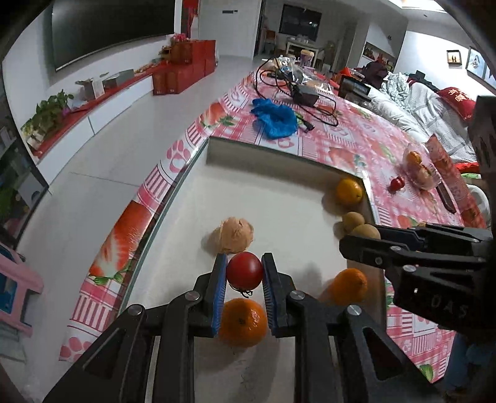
Operator: What's bigger in reality, the blue cloth at (279, 121) or the red cherry tomato at (245, 269)?
(A) the red cherry tomato
(B) the blue cloth
Robot: (B)
Operator: With the camera as the reference point, is the red cherry tomato at (245, 269) farther or closer than the red box at (209, 62)?
(A) closer
(B) farther
Robot: (A)
Operator: In screen terms, is the white tray at (274, 189) up or down from the red cherry tomato at (245, 269)?
(A) up
(B) down
Robot: (A)
Operator: The white tray at (274, 189) is where the red cherry tomato at (245, 269) needs to go. Does it have to move closer to the camera or farther from the camera?
(A) farther
(B) closer
Robot: (A)
Operator: Seen from the camera, does the red cherry tomato at (245, 269) appear closer or farther than the blue cloth at (279, 121)?
(A) farther
(B) closer
Robot: (B)
Operator: On screen, is the blue cloth at (279, 121) positioned down or up compared with the white tray at (274, 189)?
(A) up
(B) down
Robot: (A)
Operator: In the image, should the white tray at (274, 189) move up or down to reach the red box at (209, 62)?
(A) up
(B) down
Robot: (A)
